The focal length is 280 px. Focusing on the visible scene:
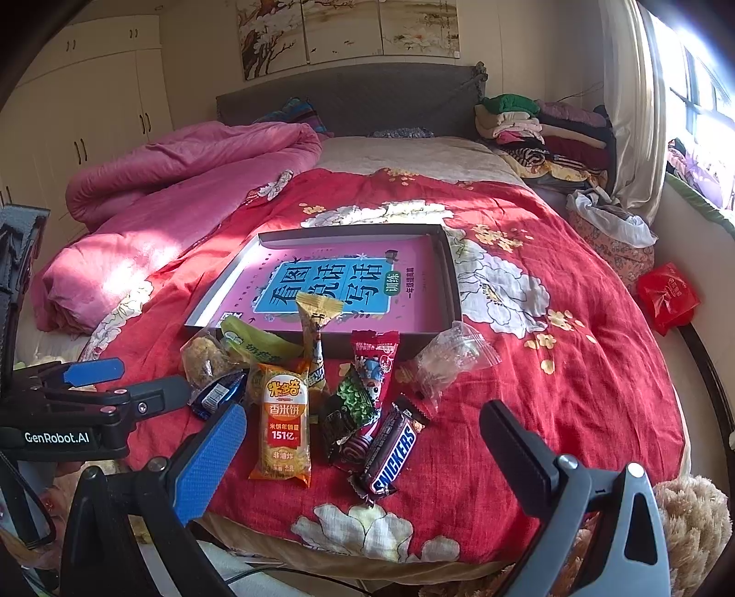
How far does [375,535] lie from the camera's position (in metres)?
0.163

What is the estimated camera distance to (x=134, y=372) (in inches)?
10.15

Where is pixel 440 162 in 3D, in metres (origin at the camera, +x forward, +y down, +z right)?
(0.913, -0.597, 0.287)

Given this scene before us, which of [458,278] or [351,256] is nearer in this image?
[458,278]

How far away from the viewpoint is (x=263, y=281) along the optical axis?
384mm

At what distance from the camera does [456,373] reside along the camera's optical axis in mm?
203

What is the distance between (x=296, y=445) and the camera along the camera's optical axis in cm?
19.2

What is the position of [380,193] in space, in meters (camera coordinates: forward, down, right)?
(0.617, -0.302, 0.037)

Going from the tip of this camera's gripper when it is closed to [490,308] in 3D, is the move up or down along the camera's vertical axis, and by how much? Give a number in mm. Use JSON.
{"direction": "up", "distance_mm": 51}

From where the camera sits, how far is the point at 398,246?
1.337 ft

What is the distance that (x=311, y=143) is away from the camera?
0.948 meters

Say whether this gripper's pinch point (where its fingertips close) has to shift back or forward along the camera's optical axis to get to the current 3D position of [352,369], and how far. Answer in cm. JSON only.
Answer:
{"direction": "forward", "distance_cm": 8.2}

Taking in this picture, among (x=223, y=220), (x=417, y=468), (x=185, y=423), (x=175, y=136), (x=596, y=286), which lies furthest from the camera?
(x=175, y=136)

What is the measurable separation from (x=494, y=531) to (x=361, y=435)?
0.131 metres

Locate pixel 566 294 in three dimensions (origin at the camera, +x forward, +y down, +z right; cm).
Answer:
(29.9, -3.5, 26.4)

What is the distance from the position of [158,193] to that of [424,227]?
2.376ft

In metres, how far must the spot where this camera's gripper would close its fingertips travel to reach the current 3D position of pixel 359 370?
0.087

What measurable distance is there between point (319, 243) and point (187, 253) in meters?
0.277

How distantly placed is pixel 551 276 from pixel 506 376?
0.649ft

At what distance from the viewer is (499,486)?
6.63 inches

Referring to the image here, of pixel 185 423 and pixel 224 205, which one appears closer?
pixel 185 423

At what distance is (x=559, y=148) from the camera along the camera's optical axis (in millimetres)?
1139

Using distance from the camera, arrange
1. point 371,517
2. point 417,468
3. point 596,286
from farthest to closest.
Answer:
point 596,286 > point 417,468 > point 371,517

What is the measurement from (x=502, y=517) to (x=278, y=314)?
0.310m

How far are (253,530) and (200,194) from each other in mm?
713

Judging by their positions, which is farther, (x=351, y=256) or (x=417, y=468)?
(x=351, y=256)

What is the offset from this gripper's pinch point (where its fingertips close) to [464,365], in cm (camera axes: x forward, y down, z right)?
(7.0, -0.4, 7.3)
